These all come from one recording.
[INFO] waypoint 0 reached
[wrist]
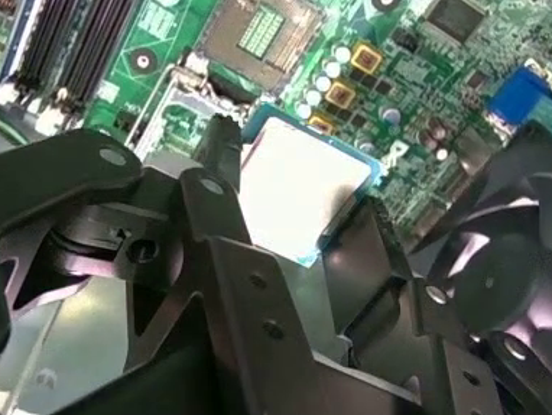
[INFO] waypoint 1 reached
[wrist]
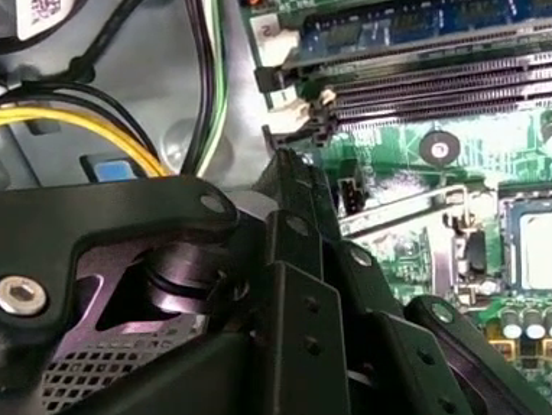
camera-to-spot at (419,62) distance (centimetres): 16.2
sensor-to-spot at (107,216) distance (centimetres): 9.4
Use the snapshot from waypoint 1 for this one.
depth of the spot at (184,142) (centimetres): 20.6
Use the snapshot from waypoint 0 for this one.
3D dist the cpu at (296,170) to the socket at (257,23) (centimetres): 11.7
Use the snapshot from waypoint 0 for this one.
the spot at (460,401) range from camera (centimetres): 8.7
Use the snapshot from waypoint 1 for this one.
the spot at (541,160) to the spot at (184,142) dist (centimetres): 11.7
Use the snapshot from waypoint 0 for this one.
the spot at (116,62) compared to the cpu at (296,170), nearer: cpu at (296,170)
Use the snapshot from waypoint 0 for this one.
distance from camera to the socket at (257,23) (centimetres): 24.3
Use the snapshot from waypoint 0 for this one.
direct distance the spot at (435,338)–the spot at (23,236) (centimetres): 7.2
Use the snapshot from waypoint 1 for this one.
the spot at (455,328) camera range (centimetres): 11.9
